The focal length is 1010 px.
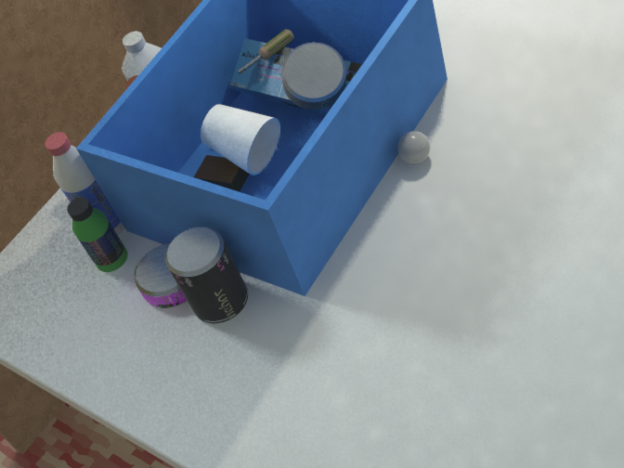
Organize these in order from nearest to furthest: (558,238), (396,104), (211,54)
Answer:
(558,238) < (396,104) < (211,54)

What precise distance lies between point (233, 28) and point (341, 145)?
33.6 centimetres

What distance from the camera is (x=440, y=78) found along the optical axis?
1.410m

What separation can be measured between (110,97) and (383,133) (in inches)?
28.35

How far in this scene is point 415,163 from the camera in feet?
4.414

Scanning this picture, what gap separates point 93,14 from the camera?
175.0 centimetres

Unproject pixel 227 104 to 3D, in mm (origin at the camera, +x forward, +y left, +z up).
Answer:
(1497, 125, 193)

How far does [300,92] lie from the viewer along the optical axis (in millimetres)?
1313

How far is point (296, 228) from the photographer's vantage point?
46.82 inches

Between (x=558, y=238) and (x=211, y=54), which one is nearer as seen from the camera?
(x=558, y=238)

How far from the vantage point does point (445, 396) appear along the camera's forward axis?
1.120m

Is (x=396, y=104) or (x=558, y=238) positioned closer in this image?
(x=558, y=238)

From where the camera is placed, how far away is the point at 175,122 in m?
1.405

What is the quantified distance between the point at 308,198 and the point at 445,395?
278 millimetres

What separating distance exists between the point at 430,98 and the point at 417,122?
0.042 metres

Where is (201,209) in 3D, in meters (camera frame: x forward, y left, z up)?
(1.215, 0.134, 0.030)

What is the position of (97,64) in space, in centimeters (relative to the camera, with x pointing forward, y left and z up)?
(179.5, 38.5, 30.3)

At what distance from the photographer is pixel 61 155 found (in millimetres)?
1285

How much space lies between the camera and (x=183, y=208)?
4.067ft

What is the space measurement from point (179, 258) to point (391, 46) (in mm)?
374

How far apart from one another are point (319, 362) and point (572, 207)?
1.192ft

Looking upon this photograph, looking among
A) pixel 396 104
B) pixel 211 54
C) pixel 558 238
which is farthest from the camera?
pixel 211 54
